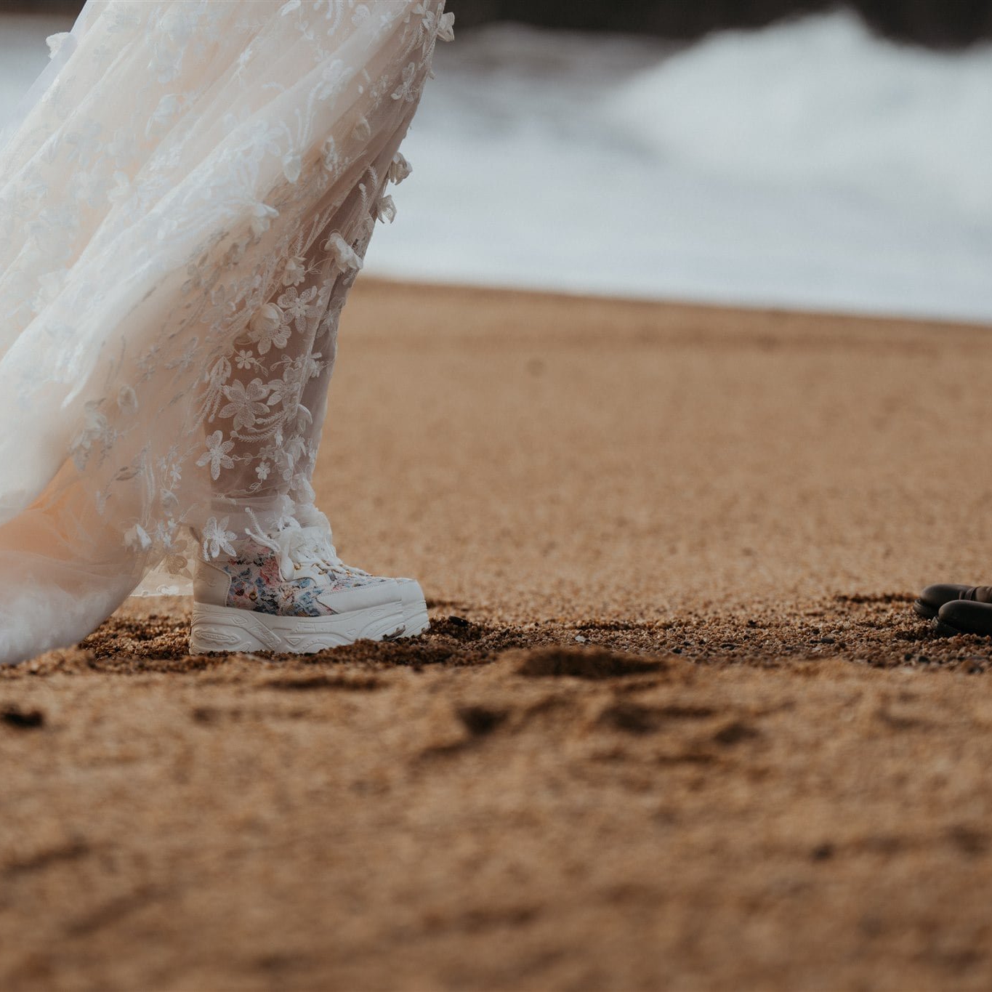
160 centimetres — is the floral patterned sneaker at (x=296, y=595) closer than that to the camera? No.
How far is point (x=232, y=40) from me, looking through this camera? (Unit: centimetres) 203.2 centimetres.
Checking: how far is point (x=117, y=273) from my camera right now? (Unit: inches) 76.8 inches.
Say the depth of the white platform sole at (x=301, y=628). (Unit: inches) 83.5 inches.
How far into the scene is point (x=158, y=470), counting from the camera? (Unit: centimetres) 203.4 centimetres.
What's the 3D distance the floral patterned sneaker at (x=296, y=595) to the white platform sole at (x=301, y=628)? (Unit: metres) 0.038 metres.
